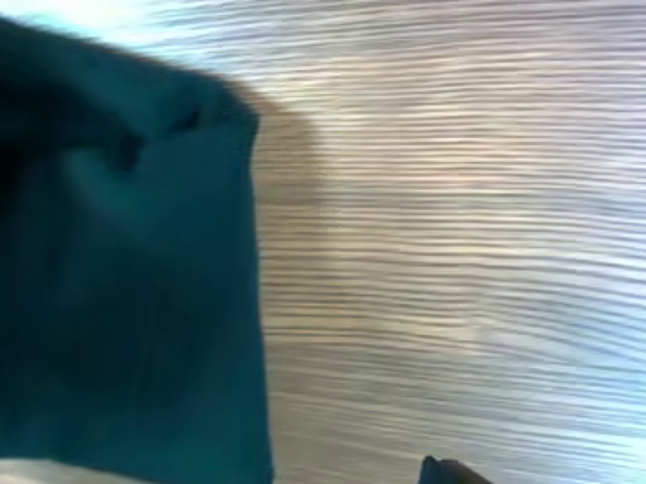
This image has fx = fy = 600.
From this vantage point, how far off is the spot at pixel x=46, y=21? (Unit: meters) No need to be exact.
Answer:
0.21 meters
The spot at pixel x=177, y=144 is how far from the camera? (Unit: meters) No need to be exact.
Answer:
0.20 meters
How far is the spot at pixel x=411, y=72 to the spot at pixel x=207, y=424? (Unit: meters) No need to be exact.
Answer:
0.15 meters
